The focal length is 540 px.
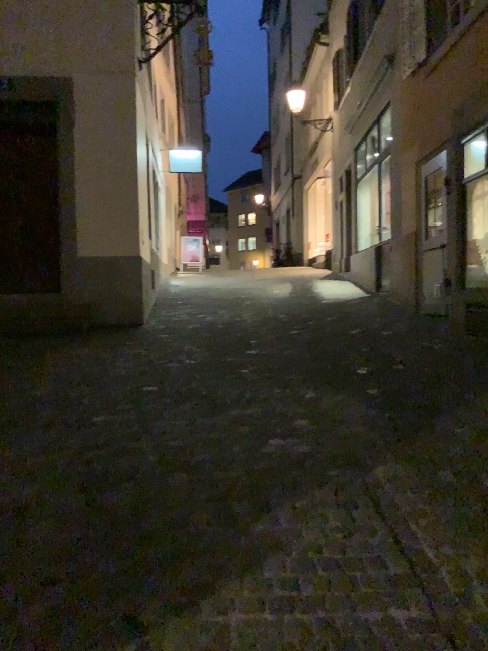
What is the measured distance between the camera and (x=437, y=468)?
287cm

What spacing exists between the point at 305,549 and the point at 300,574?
0.17 metres

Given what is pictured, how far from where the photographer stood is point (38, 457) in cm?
292

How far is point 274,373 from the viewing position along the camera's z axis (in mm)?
4656

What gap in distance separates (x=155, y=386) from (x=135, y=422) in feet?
2.44

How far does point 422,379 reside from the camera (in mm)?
4422

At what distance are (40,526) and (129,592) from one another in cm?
60

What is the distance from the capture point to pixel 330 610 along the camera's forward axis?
181 cm

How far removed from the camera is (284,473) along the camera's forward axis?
282 cm

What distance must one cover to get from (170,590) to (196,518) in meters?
0.48

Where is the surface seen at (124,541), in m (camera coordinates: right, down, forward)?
(-0.48, 0.91, 2.18)

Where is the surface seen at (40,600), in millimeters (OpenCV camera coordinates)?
(-689, 959, 1827)

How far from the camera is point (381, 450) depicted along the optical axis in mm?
3117

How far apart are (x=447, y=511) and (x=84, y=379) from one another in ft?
9.69

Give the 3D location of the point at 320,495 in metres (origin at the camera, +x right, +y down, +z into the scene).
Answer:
(0.37, 0.86, 2.59)

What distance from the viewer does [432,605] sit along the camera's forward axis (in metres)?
1.84

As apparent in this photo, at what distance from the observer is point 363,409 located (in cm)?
380
